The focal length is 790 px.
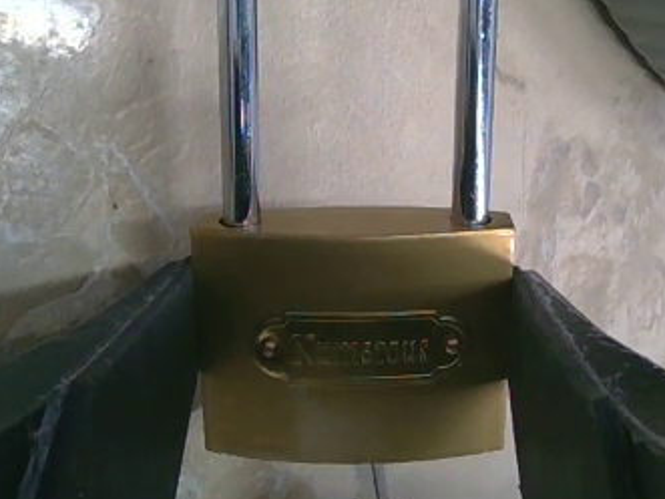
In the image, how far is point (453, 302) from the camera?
138 millimetres

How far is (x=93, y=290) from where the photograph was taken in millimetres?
143

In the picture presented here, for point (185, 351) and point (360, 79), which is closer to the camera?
point (185, 351)

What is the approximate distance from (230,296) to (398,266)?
3.0 centimetres

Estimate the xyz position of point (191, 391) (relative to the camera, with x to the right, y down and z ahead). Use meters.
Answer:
(-0.026, 0.026, 0.151)

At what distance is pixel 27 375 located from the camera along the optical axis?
0.327ft

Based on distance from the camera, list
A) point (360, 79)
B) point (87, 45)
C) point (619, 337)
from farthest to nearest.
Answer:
1. point (619, 337)
2. point (360, 79)
3. point (87, 45)

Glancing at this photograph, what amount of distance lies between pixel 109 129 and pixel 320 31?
5.4 centimetres

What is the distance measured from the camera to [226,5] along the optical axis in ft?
0.411

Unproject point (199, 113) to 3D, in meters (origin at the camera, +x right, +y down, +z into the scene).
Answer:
(-0.025, -0.026, 0.151)

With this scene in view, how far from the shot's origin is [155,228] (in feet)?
0.489

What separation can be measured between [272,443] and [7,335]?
1.95 inches

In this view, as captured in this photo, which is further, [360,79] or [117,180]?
[360,79]

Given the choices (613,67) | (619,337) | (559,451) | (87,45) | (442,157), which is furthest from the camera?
(619,337)

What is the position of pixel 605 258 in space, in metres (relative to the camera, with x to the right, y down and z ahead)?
(0.103, 0.003, 0.291)

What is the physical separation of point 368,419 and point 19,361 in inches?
2.51

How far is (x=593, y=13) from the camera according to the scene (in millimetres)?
255

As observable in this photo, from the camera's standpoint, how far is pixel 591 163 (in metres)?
0.271

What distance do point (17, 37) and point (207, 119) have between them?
3.9 centimetres

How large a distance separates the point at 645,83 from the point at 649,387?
233 mm

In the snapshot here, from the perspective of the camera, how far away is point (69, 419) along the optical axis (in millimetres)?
95

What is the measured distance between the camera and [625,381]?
0.309ft
